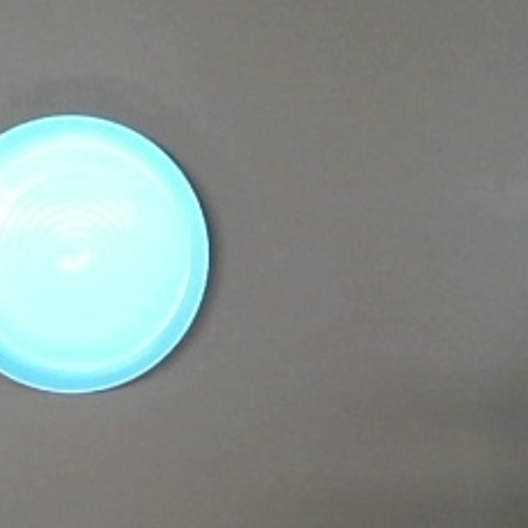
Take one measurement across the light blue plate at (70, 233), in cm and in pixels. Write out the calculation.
Real span ≈ 18.5 cm
Edges: (71, 115), (71, 391)
Span in the image = 391 − 115 = 276 px
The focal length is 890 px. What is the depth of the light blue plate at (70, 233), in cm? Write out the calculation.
Depth = focal length × real span / span in the image = 890 × 18.5 / 276 = 59.7 cm
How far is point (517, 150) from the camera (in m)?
0.60
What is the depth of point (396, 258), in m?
0.61
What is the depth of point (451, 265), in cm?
60.9
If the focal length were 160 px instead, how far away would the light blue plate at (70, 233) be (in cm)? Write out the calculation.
Depth = focal length × real span / span in the image = 160 × 18.5 / 276 = 10.7 cm
